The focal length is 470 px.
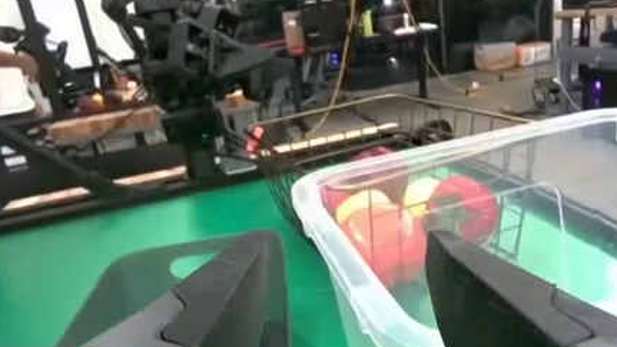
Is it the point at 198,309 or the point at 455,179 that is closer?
the point at 198,309

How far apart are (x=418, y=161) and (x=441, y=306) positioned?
211mm

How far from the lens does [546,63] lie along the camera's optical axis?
437.4 centimetres

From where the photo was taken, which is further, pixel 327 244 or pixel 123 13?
pixel 123 13

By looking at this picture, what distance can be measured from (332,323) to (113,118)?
6.505ft

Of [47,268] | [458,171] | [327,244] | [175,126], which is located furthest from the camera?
[175,126]

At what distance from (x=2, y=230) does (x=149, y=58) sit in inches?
14.94

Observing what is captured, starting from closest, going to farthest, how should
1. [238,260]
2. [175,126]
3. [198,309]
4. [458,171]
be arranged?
[198,309] → [238,260] → [458,171] → [175,126]

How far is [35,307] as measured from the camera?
0.492m

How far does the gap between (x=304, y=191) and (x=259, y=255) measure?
0.552ft

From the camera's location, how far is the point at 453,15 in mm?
4339

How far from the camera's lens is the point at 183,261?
0.387 m

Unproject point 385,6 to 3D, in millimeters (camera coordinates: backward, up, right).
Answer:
(-3691, 1311, 609)

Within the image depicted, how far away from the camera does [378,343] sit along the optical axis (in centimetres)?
14.6

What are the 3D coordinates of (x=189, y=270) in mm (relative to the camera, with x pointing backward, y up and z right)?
(-389, -80, -98)

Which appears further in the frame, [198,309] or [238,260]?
[238,260]

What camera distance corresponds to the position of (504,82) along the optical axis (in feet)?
14.316

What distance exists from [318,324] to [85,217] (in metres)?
0.513

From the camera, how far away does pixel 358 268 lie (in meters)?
0.175

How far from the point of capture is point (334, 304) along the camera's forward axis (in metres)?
0.415

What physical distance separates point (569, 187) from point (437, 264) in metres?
0.276

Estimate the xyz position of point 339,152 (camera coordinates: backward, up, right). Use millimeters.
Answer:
(-848, 37, 57)

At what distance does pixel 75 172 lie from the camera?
0.732m
